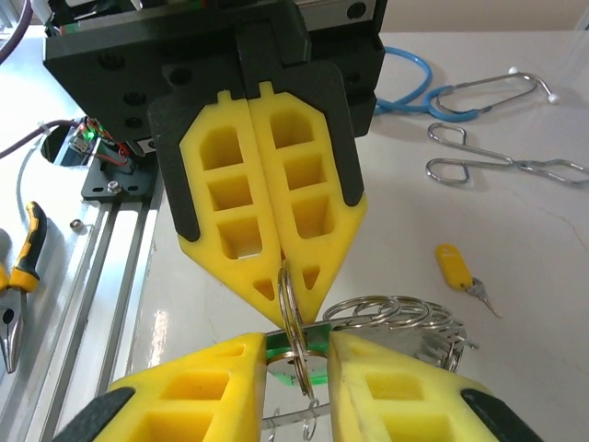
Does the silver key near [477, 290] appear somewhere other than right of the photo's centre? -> No.
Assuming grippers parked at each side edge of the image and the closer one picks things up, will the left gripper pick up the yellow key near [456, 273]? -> No.
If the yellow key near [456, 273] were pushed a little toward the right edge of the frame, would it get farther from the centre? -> Yes.
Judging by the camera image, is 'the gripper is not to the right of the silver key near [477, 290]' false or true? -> True.
